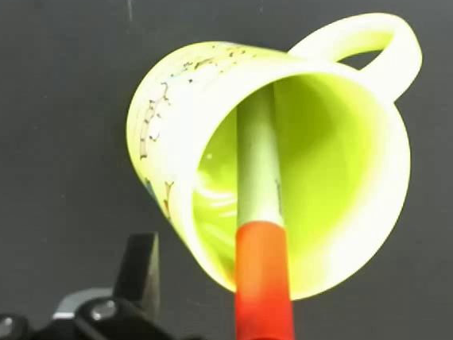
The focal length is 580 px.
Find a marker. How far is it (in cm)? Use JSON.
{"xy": [264, 318], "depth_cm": 17.7}
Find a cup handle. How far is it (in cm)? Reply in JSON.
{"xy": [369, 32], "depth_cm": 24.1}
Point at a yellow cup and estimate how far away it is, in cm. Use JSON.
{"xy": [342, 133], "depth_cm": 22.8}
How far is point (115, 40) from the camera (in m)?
0.26
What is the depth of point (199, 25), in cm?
26.5
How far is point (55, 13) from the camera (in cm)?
24.4
